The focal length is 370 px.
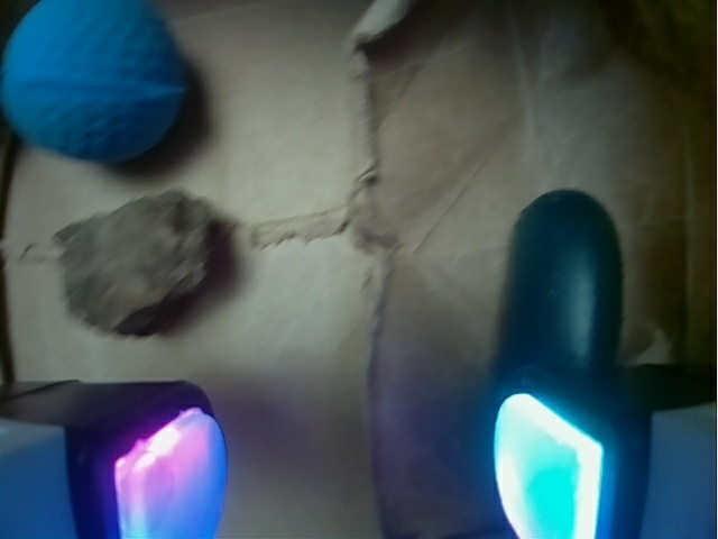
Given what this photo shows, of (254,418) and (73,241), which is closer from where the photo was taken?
(73,241)

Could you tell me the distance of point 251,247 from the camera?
0.101 m

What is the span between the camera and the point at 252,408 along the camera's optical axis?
0.327 ft

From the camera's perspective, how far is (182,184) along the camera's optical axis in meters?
0.101

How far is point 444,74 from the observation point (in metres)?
0.098

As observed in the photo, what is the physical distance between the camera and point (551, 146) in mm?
98

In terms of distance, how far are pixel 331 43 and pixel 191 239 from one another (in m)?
0.068

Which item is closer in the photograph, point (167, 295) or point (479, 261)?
point (167, 295)

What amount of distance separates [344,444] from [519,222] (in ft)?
0.250

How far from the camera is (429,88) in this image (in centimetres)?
9.8

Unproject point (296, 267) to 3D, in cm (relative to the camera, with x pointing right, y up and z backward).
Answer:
(-1.2, 0.2, -10.0)

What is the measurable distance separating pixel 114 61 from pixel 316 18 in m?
0.056

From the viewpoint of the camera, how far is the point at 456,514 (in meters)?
0.096

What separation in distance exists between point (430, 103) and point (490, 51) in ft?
0.075

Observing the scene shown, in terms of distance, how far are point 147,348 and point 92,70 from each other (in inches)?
2.74

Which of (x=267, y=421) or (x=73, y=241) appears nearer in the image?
(x=73, y=241)

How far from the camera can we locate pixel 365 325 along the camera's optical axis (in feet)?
0.327

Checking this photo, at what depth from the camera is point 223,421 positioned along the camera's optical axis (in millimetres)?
100

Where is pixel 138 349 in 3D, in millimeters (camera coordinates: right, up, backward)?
(-56, -21, -100)

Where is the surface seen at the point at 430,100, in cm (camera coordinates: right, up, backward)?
(2.4, 4.7, -9.8)

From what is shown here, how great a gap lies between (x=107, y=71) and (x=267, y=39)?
0.045 metres
